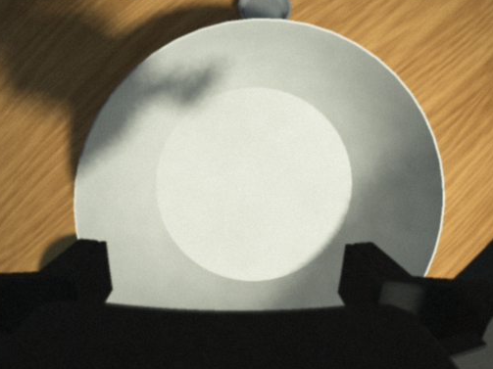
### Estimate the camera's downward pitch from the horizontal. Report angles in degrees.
81°

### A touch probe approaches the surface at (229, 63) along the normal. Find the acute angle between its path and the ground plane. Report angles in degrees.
12°

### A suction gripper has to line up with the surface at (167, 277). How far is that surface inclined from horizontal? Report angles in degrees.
76°

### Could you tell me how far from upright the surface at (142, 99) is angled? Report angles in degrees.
6°

